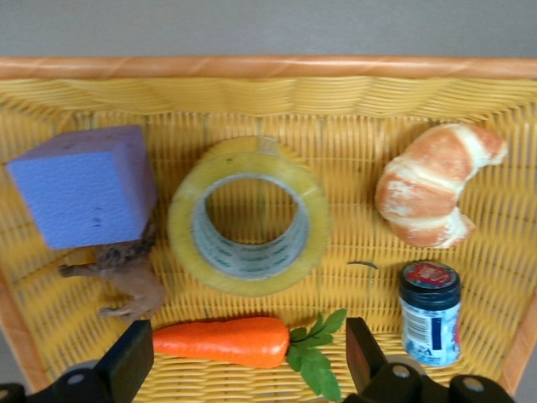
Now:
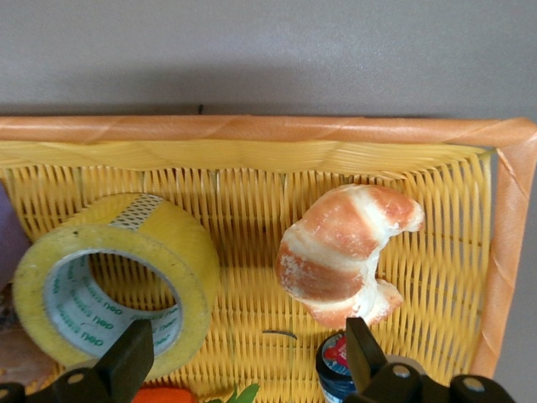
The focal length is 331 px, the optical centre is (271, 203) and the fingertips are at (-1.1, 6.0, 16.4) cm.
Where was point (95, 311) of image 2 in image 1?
[215, 242]
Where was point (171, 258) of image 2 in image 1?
[306, 180]
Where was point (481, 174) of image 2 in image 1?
out of view
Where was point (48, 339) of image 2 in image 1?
[192, 258]
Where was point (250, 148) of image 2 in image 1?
[375, 89]
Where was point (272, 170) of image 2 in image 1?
[373, 116]
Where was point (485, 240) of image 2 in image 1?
out of view
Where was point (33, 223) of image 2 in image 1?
[160, 167]
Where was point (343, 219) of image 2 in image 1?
[449, 148]
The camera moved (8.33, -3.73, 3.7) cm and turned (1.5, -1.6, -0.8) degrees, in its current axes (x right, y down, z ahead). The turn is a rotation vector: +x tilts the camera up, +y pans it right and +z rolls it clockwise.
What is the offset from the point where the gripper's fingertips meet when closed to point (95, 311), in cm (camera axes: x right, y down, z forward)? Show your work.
Same point in image 1: (215, 242)
Lens distortion: small
Corrected for the turn = (215, 242) rotated by (-1.5, 1.6, 0.8) degrees = (224, 250)
Shift in x = 224 - 95 = 129 px
Pixels from centre = 224 - 271 = -47 px
Depth = (focal length × move right - pixels from centre × move ahead) / shift = (331 × 8.33 - (-47) × 3.7) / 129 = (2757.23 - (-173.9)) / 129 = 2931.13 / 129 = 22.7 cm
Right of the camera ≈ -12.2 cm
Down from the camera ≈ 7.5 cm
From the fingertips = (right, down, depth) - fingertips = (-12.2, 7.5, 22.7) - (-1.1, 6.0, 16.4) = (-11.1, 1.5, 6.3) cm
If I closed now, would that point be between the fingertips? no
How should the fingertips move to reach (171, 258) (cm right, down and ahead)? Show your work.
Same point in image 1: (306, 180)
Lens distortion: small
Corrected for the turn = (306, 180) rotated by (-1.5, 1.6, 0.8) degrees = (316, 189)
Shift in x = 316 - 171 = 145 px
Pixels from centre = 316 - 271 = 45 px
Depth = (focal length × move right - pixels from centre × move ahead) / shift = (331 × 8.33 - 45 × 3.7) / 145 = (2757.23 - 166.5) / 145 = 2590.73 / 145 = 17.9 cm
Right of the camera = (x - centre x) × depth / focal length = (171 - 271) × 17.9 / 331 = -5.4 cm
Down from the camera = (y - centre y) × depth / focal length = (258 - 203) × 17.9 / 331 = 3.0 cm
From the fingertips = (right, down, depth) - fingertips = (-5.4, 3.0, 17.9) - (-1.1, 6.0, 16.4) = (-4.3, -3.0, 1.5) cm
If I closed now, would that point be between the fingertips? no
